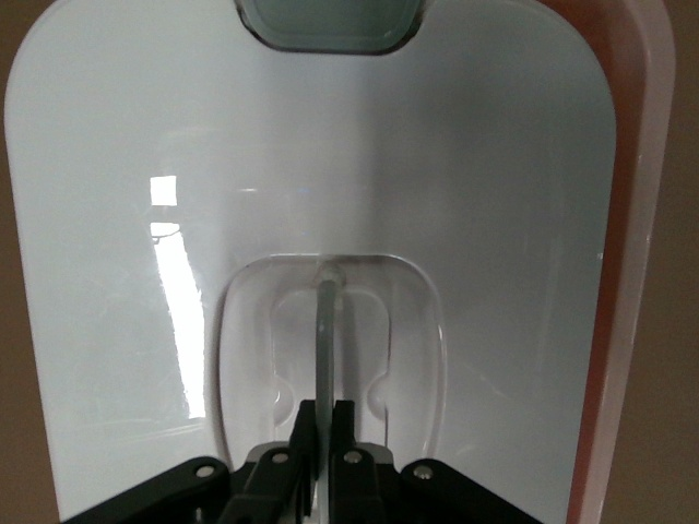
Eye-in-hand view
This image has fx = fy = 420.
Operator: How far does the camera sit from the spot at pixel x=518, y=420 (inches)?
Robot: 7.7 in
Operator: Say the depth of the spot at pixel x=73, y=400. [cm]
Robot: 18.4 cm
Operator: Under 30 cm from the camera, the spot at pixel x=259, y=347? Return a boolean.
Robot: true
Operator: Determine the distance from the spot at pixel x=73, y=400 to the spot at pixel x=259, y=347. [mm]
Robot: 86 mm
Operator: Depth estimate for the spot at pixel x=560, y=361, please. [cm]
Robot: 19.3 cm
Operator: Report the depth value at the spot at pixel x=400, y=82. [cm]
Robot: 16.0 cm
